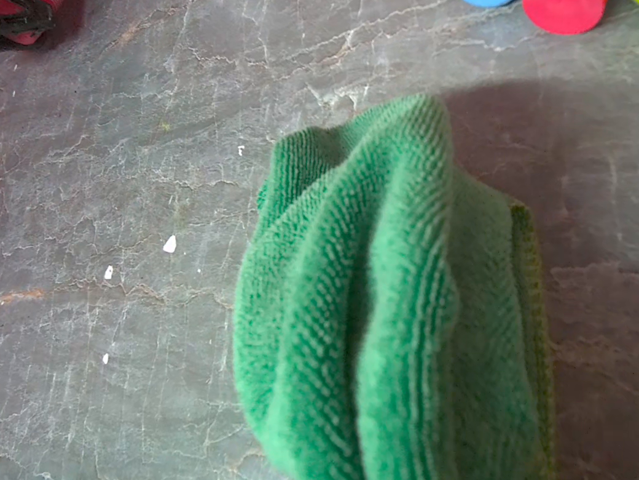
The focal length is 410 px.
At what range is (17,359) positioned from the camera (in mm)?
301

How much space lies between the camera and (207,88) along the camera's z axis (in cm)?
25.4

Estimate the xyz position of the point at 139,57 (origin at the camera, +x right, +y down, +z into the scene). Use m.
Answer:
(-0.115, -0.114, 0.306)

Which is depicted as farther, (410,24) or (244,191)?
(244,191)

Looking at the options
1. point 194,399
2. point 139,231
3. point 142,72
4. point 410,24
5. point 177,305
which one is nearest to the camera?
point 410,24

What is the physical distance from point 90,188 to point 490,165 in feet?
0.843

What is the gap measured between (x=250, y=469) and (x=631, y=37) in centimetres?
20.7

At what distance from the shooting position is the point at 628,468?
10.0 centimetres

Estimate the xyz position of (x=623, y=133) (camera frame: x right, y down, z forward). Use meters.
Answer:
(0.099, -0.032, 0.115)

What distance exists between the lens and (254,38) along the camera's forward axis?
239 mm

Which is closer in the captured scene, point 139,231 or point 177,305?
point 177,305

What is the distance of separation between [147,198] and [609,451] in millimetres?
248

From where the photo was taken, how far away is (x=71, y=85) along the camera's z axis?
0.354m

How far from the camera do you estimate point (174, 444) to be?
0.680 feet

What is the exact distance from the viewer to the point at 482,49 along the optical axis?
0.153 metres

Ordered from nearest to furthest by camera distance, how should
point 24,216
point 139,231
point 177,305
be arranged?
point 177,305 → point 139,231 → point 24,216

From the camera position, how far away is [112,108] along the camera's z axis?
31.0 cm

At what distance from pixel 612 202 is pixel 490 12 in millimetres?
89

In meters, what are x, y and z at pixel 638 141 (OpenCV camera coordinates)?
(0.102, -0.029, 0.112)

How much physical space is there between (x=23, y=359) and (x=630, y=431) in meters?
0.320

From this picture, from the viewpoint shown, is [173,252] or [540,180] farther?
[173,252]

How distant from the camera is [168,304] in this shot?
232 millimetres

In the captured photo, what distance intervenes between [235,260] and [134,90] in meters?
0.156
